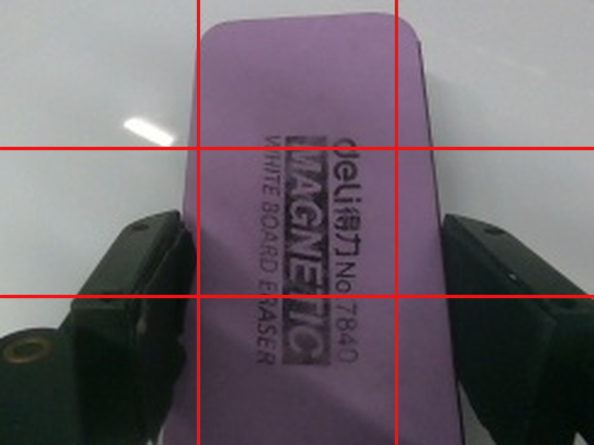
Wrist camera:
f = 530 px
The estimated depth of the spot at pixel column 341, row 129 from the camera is 0.098 metres.
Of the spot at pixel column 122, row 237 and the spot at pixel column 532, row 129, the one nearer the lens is the spot at pixel column 122, row 237.
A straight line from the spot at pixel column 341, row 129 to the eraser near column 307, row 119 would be 0.007 metres long.
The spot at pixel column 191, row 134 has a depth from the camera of 0.099 metres.
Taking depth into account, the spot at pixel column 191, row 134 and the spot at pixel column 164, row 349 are 0.041 metres apart.
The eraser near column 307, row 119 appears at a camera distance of 0.099 metres.
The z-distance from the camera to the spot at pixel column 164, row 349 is 0.077 metres.
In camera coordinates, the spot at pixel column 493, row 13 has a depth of 0.158 metres.
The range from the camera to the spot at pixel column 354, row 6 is 0.160 metres.
